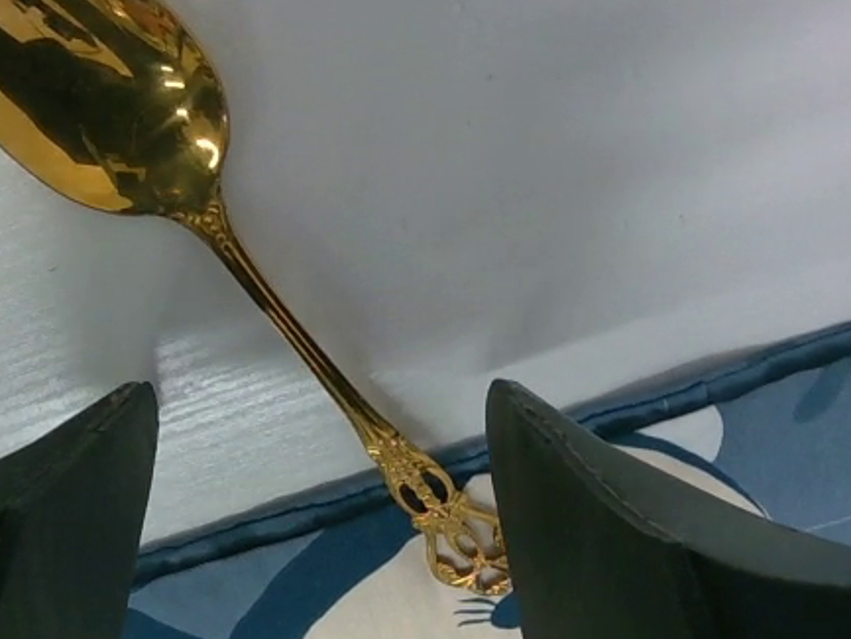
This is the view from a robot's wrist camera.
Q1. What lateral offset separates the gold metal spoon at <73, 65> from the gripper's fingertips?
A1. 3.6 cm to the left.

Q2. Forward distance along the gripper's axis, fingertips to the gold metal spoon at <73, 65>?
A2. Approximately 1.5 cm.

